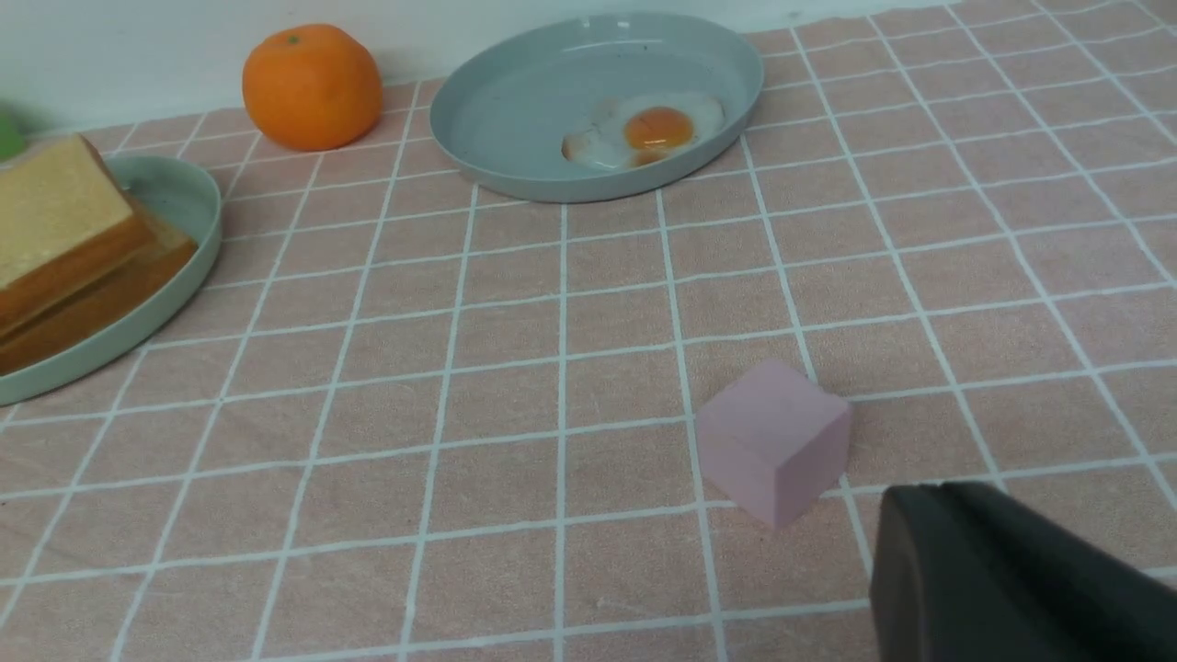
Vertical direction in the photo, the pale pink cube at pixel column 774, row 424 to the yellow-orange yolk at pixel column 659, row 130: up.
To reach the horizontal middle of the picture, the pale pink cube at pixel column 774, row 424 must slide left.
Pushing the pale pink cube at pixel column 774, row 424 to the yellow-orange yolk moves it, in depth from the camera, farther
